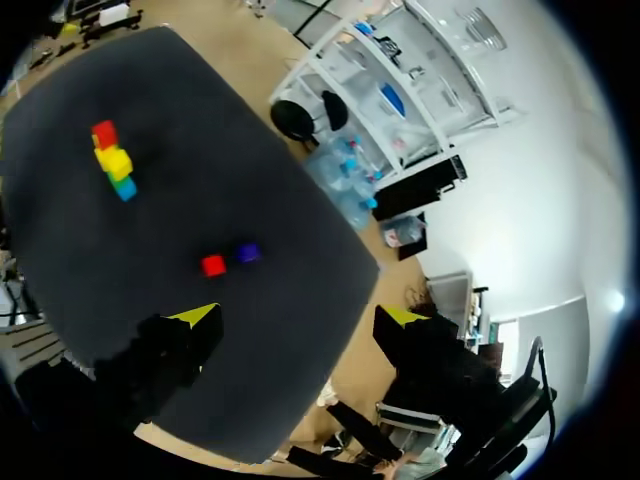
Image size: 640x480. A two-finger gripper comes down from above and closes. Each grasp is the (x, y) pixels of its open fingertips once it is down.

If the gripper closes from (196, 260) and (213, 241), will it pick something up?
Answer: No

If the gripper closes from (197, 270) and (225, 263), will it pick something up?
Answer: Yes

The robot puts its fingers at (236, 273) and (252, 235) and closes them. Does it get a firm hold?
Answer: Yes

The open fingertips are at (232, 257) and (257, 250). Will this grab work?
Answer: Yes

